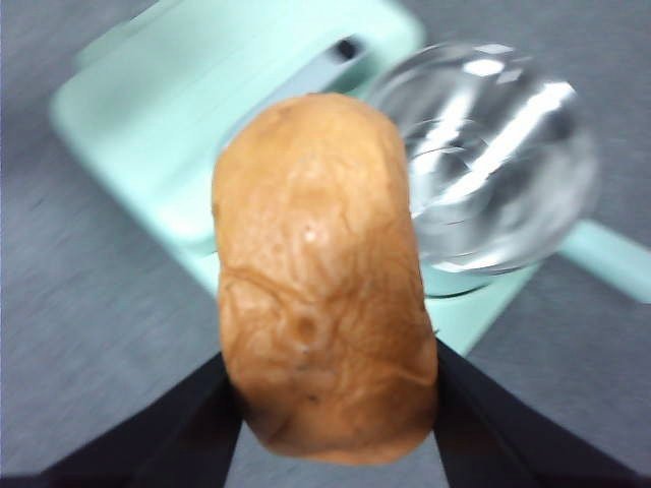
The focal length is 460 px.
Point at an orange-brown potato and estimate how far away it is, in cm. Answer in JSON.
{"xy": [320, 273], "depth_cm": 9.3}
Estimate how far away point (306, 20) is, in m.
0.366
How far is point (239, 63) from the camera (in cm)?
35.0
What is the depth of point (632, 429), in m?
0.385
